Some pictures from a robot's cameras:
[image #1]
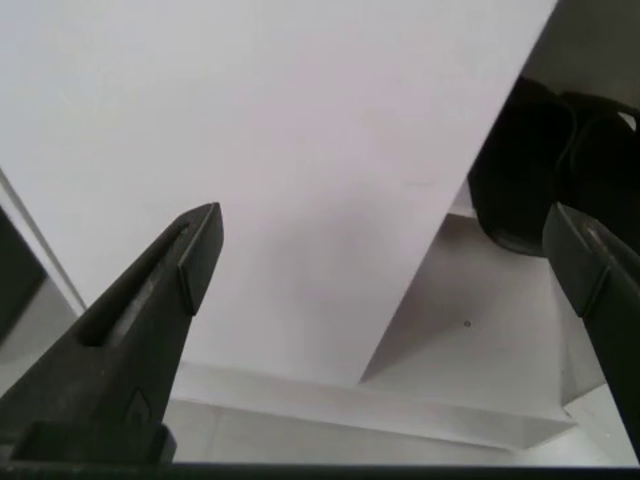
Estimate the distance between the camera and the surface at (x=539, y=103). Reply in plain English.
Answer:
0.34 m, roughly.
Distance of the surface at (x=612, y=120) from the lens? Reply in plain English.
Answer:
Estimated at 0.34 m.
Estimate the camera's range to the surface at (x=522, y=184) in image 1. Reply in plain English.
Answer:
It's about 0.32 m away.
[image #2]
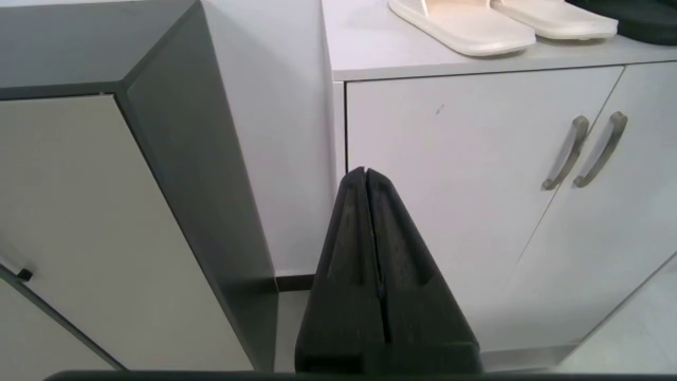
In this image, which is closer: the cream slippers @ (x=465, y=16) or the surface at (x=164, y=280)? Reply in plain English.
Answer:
That's the cream slippers @ (x=465, y=16).
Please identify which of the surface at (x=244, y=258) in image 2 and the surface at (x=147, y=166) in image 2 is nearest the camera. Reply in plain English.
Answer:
That's the surface at (x=147, y=166) in image 2.
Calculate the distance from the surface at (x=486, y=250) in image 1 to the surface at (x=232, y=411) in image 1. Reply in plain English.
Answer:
Straight line: 0.39 m.
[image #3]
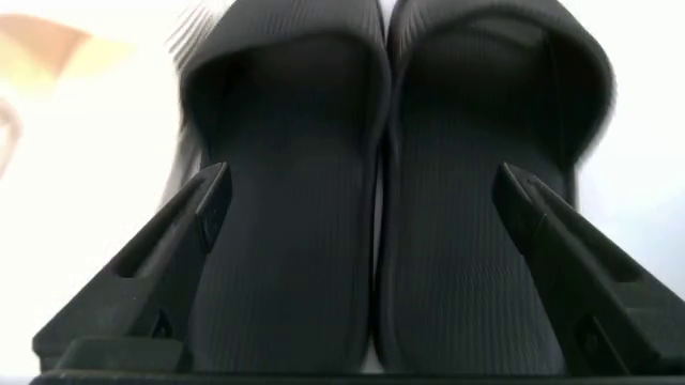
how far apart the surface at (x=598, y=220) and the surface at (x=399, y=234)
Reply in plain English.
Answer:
0.13 m or so.
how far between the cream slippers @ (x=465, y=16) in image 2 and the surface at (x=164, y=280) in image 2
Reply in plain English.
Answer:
Straight line: 0.47 m.
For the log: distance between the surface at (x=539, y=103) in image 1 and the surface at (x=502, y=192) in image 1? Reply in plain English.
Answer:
Best guess: 0.09 m.
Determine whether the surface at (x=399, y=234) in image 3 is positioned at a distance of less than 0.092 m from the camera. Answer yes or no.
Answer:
No
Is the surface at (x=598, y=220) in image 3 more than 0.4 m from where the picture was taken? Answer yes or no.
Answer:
No
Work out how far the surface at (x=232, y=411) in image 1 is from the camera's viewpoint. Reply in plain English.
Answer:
The depth is 0.56 m.
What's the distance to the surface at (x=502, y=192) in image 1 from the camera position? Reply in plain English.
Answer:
Maybe 0.32 m.
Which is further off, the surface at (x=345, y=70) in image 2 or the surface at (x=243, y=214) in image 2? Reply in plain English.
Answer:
The surface at (x=243, y=214) in image 2 is farther.
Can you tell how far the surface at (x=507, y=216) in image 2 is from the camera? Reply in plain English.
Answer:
Maybe 0.41 m.
